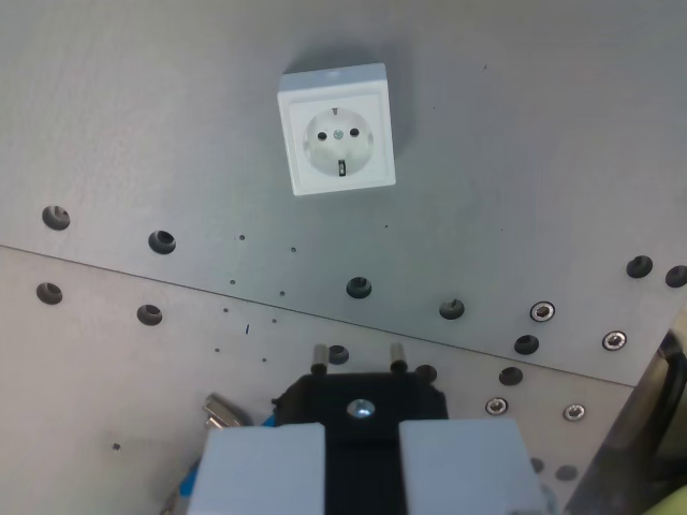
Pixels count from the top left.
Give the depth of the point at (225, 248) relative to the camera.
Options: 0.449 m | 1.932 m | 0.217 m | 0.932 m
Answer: 0.449 m
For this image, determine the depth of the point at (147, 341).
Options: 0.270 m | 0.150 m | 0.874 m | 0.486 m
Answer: 0.486 m
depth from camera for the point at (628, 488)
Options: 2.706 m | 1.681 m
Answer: 1.681 m
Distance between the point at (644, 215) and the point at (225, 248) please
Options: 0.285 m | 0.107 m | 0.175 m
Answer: 0.285 m
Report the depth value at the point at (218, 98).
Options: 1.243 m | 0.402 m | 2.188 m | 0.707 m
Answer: 0.402 m
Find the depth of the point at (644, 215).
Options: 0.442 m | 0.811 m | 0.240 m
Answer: 0.442 m
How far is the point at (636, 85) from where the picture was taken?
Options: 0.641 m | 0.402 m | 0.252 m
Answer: 0.402 m
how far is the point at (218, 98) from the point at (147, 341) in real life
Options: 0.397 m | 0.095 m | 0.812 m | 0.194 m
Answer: 0.194 m
